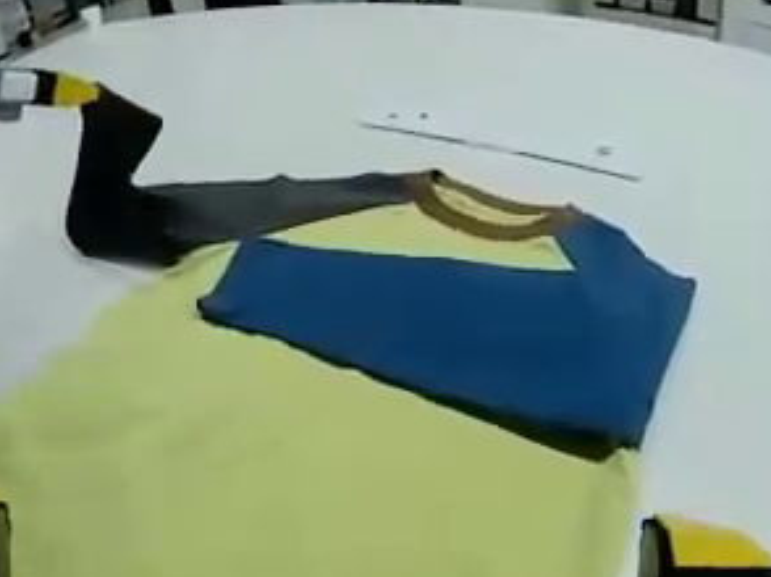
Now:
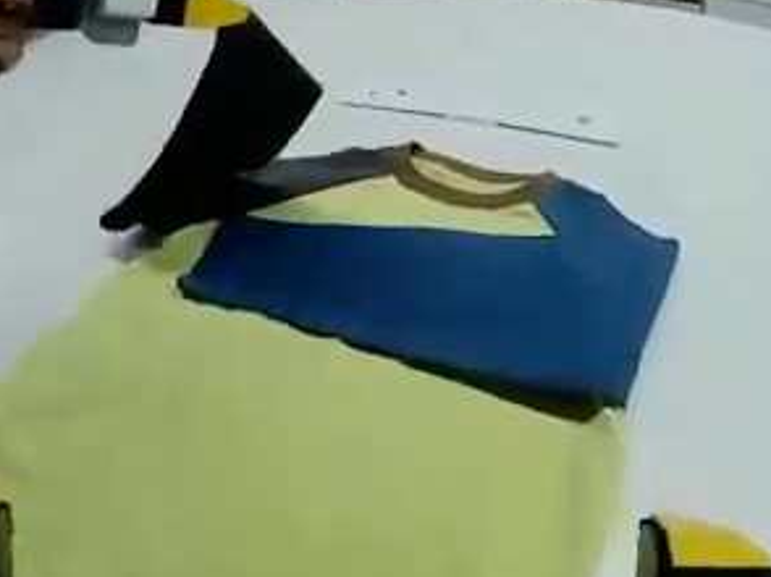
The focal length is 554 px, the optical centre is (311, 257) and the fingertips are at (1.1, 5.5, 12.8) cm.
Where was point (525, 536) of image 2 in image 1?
[538, 571]
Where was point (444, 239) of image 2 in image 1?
[464, 271]
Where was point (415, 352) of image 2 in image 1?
[433, 386]
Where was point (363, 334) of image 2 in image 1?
[382, 365]
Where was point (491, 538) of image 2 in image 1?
[505, 573]
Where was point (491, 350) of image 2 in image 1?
[508, 386]
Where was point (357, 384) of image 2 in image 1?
[375, 415]
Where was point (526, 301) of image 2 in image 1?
[544, 337]
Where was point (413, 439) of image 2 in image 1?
[430, 473]
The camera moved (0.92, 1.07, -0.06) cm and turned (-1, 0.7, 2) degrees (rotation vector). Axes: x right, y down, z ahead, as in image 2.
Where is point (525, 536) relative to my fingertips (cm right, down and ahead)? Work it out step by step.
In image 1: (538, 571)
Lens distortion: too large to triangulate
Depth ~ 19.6 cm
Right of the camera ~ 8.8 cm
Down from the camera ~ 11.5 cm
From the fingertips = (right, down, depth) - fingertips = (8.8, 11.5, 19.6) - (1.1, 5.5, 12.8) = (7.7, 6.0, 6.8) cm
If I closed now, would that point be between the fingertips? no
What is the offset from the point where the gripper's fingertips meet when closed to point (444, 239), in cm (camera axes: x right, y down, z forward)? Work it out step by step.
In image 1: (464, 271)
Lens distortion: small
With the camera's turn undone = (464, 271) rotated by (1, -0.7, -2) degrees = (457, 256)
Parallax in y = 256 - 239 = 17 px
Pixels from centre = 256 - 257 = -1 px
Depth = (focal length * move down - pixels from centre * move ahead) / parallax = (554 * 1.07 - (-1) * (-0.06)) / 17 = (592.78 - 0.06) / 17 = 592.72 / 17 = 34.9 cm
Right of the camera = (x - centre x) * depth / focal length = (444 - 311) * 34.9 / 554 = 8.4 cm
Down from the camera = (y - centre y) * depth / focal length = (239 - 257) * 34.9 / 554 = -1.1 cm
From the fingertips = (right, down, depth) - fingertips = (8.4, -1.1, 34.9) - (1.1, 5.5, 12.8) = (7.3, -6.6, 22.1) cm
If I closed now, would that point be between the fingertips? no
